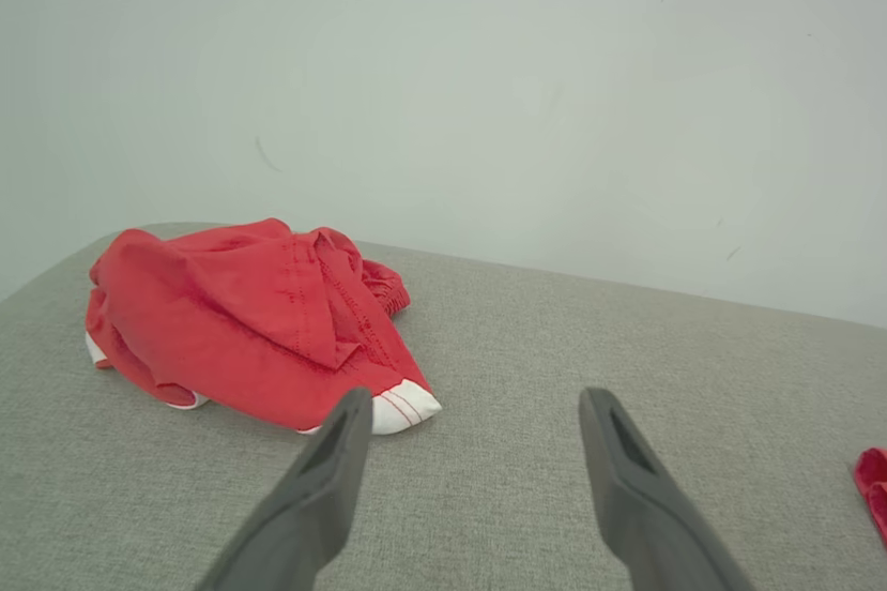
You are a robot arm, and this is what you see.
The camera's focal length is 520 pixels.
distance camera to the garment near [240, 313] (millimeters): 241
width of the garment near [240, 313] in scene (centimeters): 15.4
